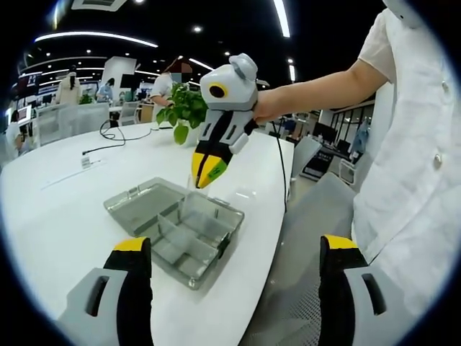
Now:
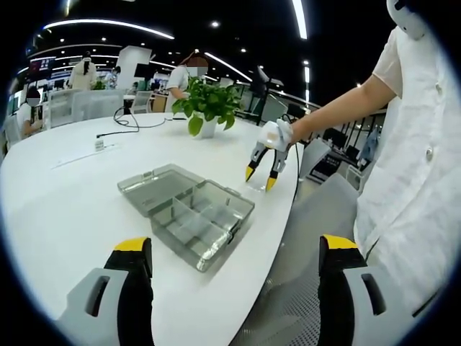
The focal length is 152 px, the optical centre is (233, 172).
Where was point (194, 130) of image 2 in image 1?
[180, 138]
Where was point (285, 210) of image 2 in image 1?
[278, 216]
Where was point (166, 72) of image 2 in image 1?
[152, 81]
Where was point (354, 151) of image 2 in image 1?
[345, 145]
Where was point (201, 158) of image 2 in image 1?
[188, 167]
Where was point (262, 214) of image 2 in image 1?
[254, 222]
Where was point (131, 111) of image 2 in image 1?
[119, 123]
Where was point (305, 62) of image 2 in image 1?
[290, 60]
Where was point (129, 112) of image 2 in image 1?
[116, 124]
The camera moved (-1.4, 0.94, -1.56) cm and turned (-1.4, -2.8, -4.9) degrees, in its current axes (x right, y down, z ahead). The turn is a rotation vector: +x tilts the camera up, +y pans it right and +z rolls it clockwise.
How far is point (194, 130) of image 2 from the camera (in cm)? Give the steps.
Match in image 1: (180, 138)
Lens distortion: small
Corrected for the turn = (180, 138) rotated by (1.4, 2.8, 4.9) degrees = (191, 131)
Shift in x = 191 - 194 = -3 px, too small to triangulate
Estimated depth ~ 68.0 cm
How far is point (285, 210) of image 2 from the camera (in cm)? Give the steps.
Match in image 1: (278, 216)
Lens distortion: small
Corrected for the turn = (278, 216) rotated by (1.4, 2.8, 4.9) degrees = (282, 217)
Shift in y = 217 - 210 = 7 px, too small to triangulate
Estimated depth ~ 38.6 cm
